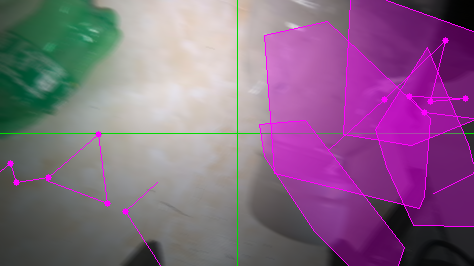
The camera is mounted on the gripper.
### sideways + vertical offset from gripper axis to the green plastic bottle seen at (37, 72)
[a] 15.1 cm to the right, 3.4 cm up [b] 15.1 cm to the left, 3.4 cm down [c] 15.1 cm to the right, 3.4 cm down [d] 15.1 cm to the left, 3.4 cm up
[d]

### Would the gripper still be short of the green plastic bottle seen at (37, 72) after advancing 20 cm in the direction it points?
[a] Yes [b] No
[b]

